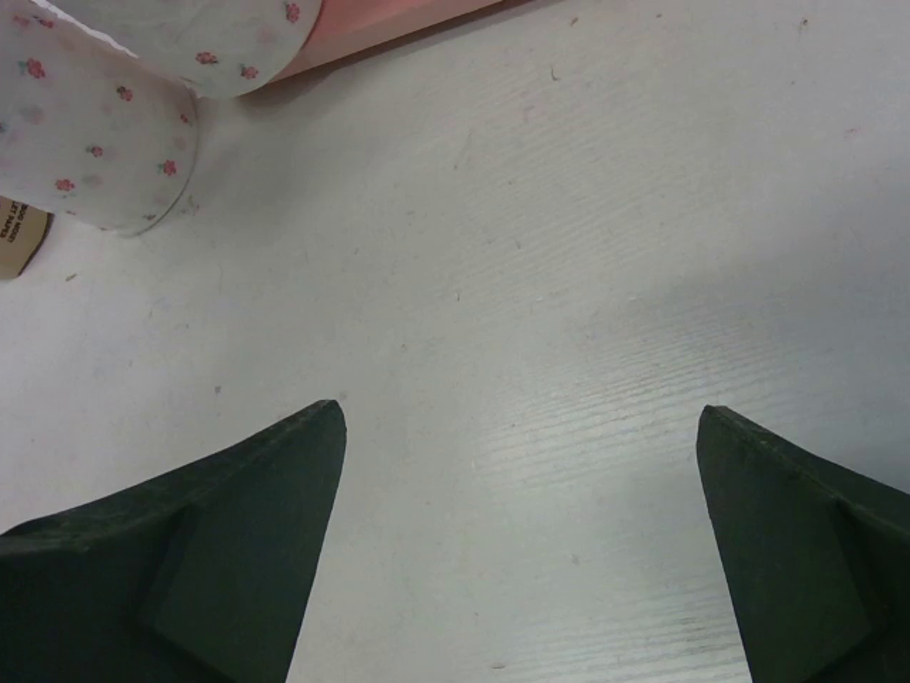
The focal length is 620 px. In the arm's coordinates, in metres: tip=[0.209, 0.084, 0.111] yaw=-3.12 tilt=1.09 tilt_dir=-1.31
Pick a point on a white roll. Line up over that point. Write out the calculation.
White roll: pixel (64, 128)
Going straight down, the gripper lands at: (637, 428)
Gap right in the image ≈ -0.298 m
Gap up in the image ≈ 0.163 m
Image right, in the arm's axes = (cos(yaw), sin(yaw)) = (cos(-3.12), sin(-3.12)) = (-1.000, -0.022)
Image up, in the arm's axes = (-sin(yaw), cos(yaw)) = (0.022, -1.000)
Move = gap right × image right + gap up × image up = -0.298 × (-1.000, -0.022) + 0.163 × (0.022, -1.000) = (0.302, -0.156) m
New position = tip + move = (0.209, 0.084) + (0.302, -0.156) = (0.511, -0.072) m
Distance to move = √(0.302² + (-0.156)²) = 0.340 m
Lined up before the move (within 0.02 m)? 0.340 ≥ 0.02, so no
